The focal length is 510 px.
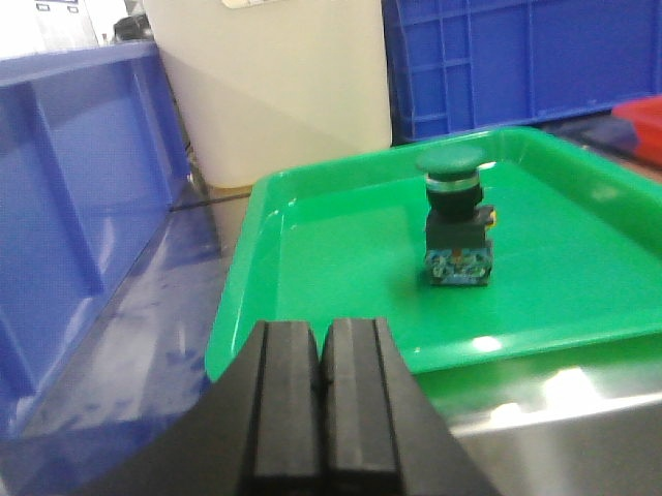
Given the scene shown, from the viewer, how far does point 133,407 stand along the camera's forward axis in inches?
9.64

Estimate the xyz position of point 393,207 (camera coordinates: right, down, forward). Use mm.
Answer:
(62, -16, 426)

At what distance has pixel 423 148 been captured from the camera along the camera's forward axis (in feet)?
1.568

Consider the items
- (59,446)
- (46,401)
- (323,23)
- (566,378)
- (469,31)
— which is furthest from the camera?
(469,31)

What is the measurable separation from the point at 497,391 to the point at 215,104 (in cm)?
40.7

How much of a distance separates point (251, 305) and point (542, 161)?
0.912 ft

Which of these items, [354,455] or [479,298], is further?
[479,298]

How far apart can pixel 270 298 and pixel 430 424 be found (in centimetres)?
23.2

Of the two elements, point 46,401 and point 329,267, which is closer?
point 46,401

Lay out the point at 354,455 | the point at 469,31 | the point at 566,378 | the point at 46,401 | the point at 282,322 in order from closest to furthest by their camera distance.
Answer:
the point at 354,455 < the point at 282,322 < the point at 566,378 < the point at 46,401 < the point at 469,31

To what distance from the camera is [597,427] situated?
184 millimetres

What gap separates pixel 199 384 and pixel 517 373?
147mm

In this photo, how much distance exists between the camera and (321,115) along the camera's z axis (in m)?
0.530

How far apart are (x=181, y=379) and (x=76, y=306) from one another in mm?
102

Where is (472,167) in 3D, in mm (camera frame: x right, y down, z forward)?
(78, -30, 262)

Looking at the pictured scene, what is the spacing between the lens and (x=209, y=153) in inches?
21.41

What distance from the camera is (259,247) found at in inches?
13.24

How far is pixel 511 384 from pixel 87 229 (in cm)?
27.7

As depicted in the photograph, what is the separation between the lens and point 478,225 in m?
0.273

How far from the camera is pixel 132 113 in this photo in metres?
0.467

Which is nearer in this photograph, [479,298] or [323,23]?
[479,298]

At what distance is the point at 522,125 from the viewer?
1.886 feet

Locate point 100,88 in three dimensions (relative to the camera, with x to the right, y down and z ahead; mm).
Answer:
(-170, -108, 401)
